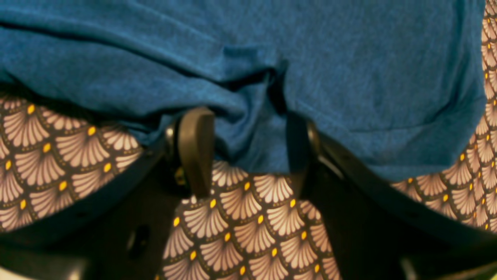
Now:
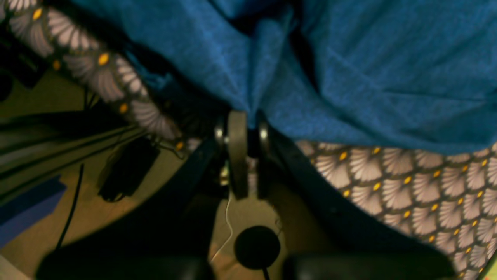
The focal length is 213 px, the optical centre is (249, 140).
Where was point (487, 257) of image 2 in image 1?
out of view
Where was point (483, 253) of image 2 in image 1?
out of view
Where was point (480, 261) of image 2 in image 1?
out of view
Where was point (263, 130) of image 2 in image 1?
on the gripper
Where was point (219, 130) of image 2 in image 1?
on the gripper
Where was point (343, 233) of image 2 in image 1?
on the gripper
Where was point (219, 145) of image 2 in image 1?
on the gripper
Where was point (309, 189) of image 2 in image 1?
on the gripper
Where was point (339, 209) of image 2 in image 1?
on the gripper
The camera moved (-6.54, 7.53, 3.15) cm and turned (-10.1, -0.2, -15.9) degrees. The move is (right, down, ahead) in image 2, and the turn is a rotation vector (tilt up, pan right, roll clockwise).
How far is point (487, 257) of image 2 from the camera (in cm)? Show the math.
In image 1: out of view, so can't triangulate
Estimated depth: about 19.1 cm
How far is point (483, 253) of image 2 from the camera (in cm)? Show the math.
In image 1: out of view, so can't triangulate
Estimated depth: about 18.9 cm
